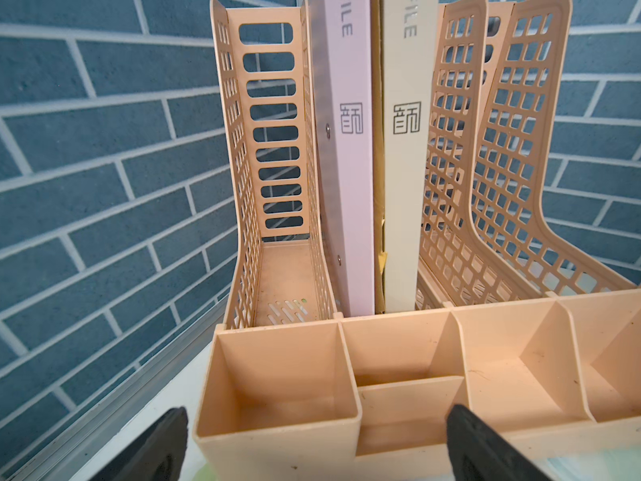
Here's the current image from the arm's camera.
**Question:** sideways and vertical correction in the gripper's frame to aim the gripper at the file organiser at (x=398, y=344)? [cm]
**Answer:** Right 5.8 centimeters and down 5.2 centimeters.

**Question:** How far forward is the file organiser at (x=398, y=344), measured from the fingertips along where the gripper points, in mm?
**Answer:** 81 millimeters.

